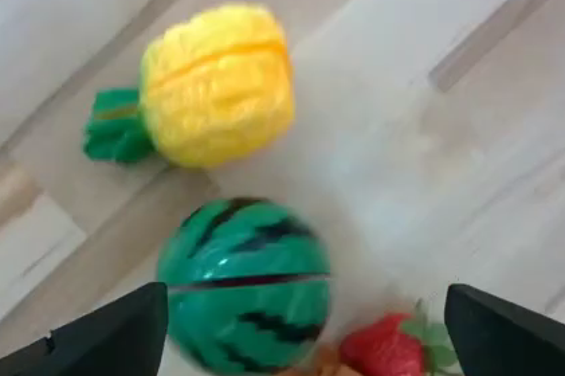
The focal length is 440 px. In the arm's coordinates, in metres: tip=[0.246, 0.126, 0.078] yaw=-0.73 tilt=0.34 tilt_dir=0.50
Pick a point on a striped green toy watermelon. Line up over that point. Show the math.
Striped green toy watermelon: pixel (243, 262)
Spot straight below the gripper: (292, 284)
Gap right in the image ≈ -0.016 m
Gap up in the image ≈ 0.007 m
Image right, in the arm's axes = (cos(yaw), sin(yaw)) = (cos(-0.73), sin(-0.73)) = (0.745, -0.667)
Image up, in the arm's axes = (-sin(yaw), cos(yaw)) = (0.667, 0.745)
Move = gap right × image right + gap up × image up = -0.016 × (0.745, -0.667) + 0.007 × (0.667, 0.745) = (-0.007, 0.016) m
New position = tip + move = (0.246, 0.126) + (-0.007, 0.016) = (0.239, 0.142) m
Length of the move = √((-0.007)² + 0.016²) = 0.017 m
Already lined up (within 0.02 m)? 0.017 < 0.02, so yes
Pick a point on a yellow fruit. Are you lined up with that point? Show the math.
Yellow fruit: pixel (216, 71)
Spot straight below the gripper: (292, 284)
Gap right in the image ≈ -0.023 m
Gap up in the image ≈ 0.065 m
Image right, in the arm's axes = (cos(yaw), sin(yaw)) = (cos(-0.73), sin(-0.73)) = (0.745, -0.667)
Image up, in the arm's axes = (-sin(yaw), cos(yaw)) = (0.667, 0.745)
Move = gap right × image right + gap up × image up = -0.023 × (0.745, -0.667) + 0.065 × (0.667, 0.745) = (0.026, 0.064) m
New position = tip + move = (0.246, 0.126) + (0.026, 0.064) = (0.272, 0.190) m
Length of the move = √(0.026² + 0.064²) = 0.069 m
Lined up (within 0.02 m)? 0.069 ≥ 0.02, so no
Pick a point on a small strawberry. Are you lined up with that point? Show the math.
Small strawberry: pixel (397, 351)
Spot straight below the gripper: (292, 284)
Gap right in the image ≈ 0.045 m
Gap up in the image ≈ -0.031 m
Image right, in the arm's axes = (cos(yaw), sin(yaw)) = (cos(-0.73), sin(-0.73)) = (0.745, -0.667)
Image up, in the arm's axes = (-sin(yaw), cos(yaw)) = (0.667, 0.745)
Move = gap right × image right + gap up × image up = 0.045 × (0.745, -0.667) + (-0.031) × (0.667, 0.745) = (0.013, -0.053) m
New position = tip + move = (0.246, 0.126) + (0.013, -0.053) = (0.259, 0.073) m
Length of the move = √(0.013² + (-0.053)²) = 0.055 m
Lined up (within 0.02 m)? 0.055 ≥ 0.02, so no
